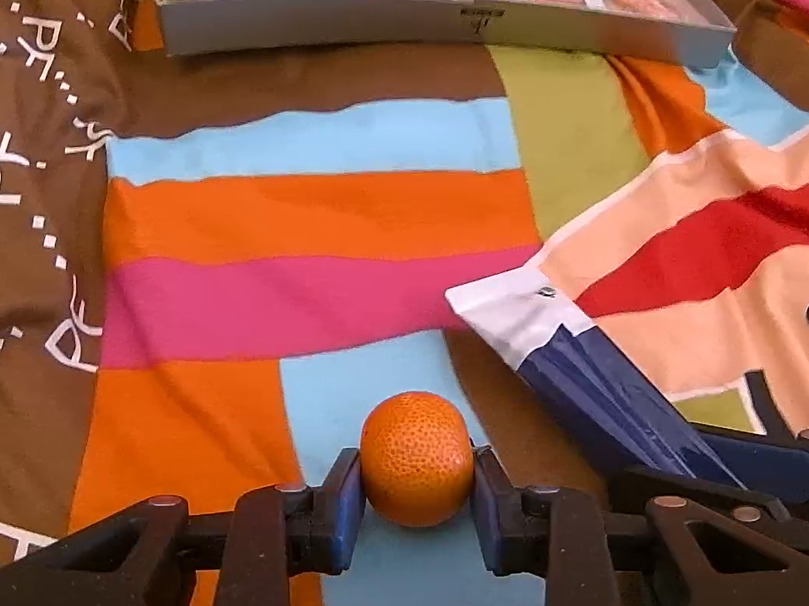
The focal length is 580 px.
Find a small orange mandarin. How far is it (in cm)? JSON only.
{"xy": [417, 457], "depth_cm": 13.5}
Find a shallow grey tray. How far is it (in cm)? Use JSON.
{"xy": [433, 22], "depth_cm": 27.4}
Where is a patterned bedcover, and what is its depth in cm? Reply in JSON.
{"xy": [318, 225], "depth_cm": 22.9}
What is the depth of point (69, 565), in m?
0.071
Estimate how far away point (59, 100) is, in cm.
21.4
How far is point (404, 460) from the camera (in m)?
0.135
